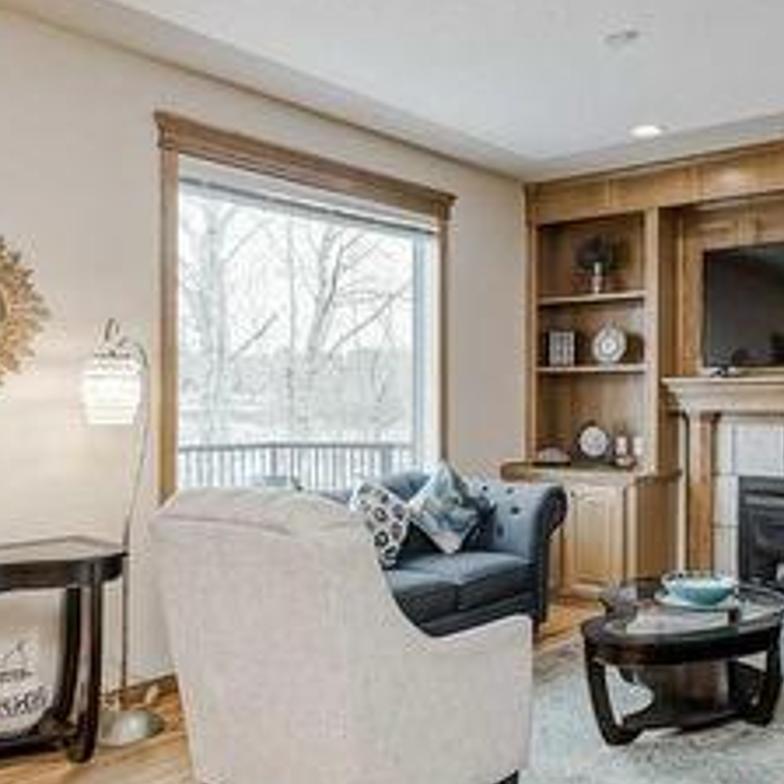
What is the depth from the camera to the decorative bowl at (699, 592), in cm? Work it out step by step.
Edge pixels: (660, 590), (737, 590)
Actual span parallel to the image plane ≈ 28.3 cm
Span in the image = 737 - 660 = 77 px
Focal length ≈ 910 px
Distance from the camera = focal length * actual span / span in the image = 910 * 28.3 / 77 = 334.5 cm
